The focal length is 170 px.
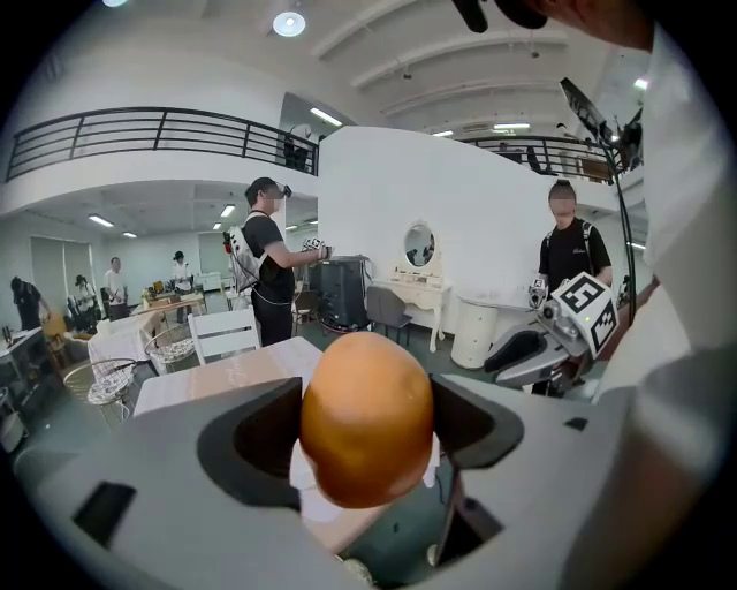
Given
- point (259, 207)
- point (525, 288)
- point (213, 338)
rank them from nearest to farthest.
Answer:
point (213, 338) → point (259, 207) → point (525, 288)

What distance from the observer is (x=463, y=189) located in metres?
1.837

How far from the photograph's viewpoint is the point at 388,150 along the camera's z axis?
2281 millimetres

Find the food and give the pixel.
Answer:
(366,418)

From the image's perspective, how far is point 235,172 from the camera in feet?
6.805

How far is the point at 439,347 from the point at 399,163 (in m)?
2.714

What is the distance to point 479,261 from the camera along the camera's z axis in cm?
189.8

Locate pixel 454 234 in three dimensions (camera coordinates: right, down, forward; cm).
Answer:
(110.5, -77.0, 203.0)

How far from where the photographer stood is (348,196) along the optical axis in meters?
2.908

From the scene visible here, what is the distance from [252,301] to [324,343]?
127.1 cm

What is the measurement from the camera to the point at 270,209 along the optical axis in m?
1.014

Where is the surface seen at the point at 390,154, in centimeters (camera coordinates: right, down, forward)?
(35.9, -218.8, 228.1)

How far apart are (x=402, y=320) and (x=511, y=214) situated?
1792 millimetres

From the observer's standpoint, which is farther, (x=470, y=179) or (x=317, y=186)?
(x=317, y=186)

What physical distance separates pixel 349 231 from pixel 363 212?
1.398 ft

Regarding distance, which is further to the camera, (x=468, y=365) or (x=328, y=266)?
(x=328, y=266)

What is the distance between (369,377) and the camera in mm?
69

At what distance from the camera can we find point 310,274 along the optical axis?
274.2 centimetres
